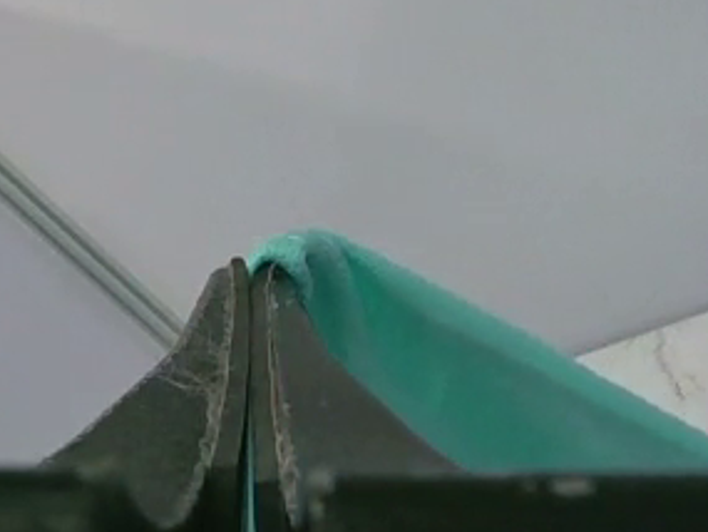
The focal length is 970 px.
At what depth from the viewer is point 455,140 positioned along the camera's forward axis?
90.0cm

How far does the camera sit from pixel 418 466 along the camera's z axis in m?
0.080

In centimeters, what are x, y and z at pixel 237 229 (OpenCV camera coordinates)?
(-12.9, -4.0, 106.6)

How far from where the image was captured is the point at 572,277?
97.5cm

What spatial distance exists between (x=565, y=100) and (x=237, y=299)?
750mm

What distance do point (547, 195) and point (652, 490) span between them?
0.898 metres

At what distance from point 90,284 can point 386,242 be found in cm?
38.4

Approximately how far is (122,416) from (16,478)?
0.058 metres

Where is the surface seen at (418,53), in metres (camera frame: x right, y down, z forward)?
(0.056, -0.186, 0.845)

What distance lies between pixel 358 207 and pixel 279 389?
897 millimetres

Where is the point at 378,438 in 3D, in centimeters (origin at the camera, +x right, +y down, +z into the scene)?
(0.2, 1.5, 8.7)

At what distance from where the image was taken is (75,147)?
1046 millimetres

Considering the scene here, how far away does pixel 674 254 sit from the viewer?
92.3 cm

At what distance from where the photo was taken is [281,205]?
1.019 meters

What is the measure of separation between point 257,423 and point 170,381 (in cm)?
1.2

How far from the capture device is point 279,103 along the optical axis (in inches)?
36.41

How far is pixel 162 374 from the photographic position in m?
0.102

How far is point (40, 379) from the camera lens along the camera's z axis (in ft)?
3.535
